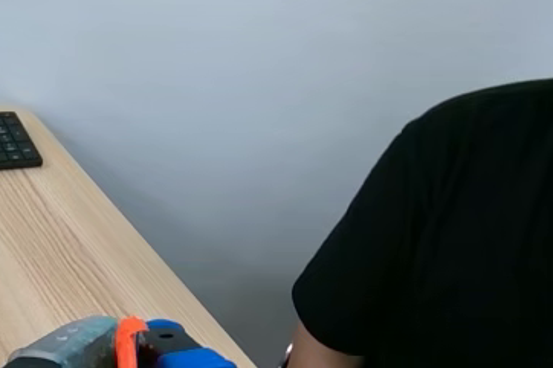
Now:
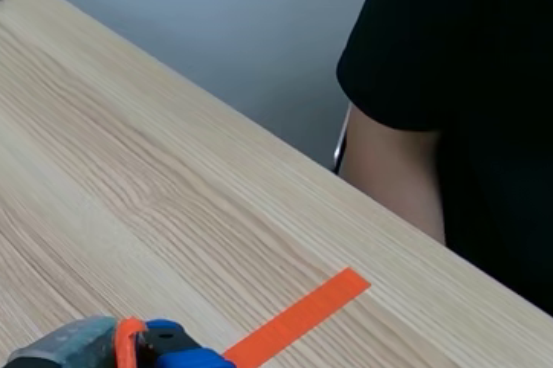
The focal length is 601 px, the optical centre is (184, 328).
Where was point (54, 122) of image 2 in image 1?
[62, 292]
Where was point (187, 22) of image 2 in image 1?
[187, 210]
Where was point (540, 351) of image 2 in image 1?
out of view
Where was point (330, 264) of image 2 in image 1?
out of view
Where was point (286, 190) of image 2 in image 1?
out of view
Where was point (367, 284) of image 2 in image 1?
out of view
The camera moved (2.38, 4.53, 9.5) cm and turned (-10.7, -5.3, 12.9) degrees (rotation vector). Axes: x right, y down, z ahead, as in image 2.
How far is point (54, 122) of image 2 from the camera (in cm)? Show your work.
In image 1: (62, 292)
Lens distortion: small
Without the rotation = (62, 292) rotated by (10.7, 5.3, -12.9) degrees = (99, 202)
Parallax in y = 202 − 122 = 80 px
Pixels from centre = 202 − 328 = -126 px
Depth = (focal length × move down − pixels from centre × move ahead) ÷ parallax = (601 × 4.53 − (-126) × 9.5) ÷ 80 = (2722.53 − (-1197)) ÷ 80 = 3919.53 ÷ 80 = 49.0 cm
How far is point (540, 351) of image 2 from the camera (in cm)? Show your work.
In image 1: out of view, so can't triangulate
Estimated depth ≈ 34.4 cm
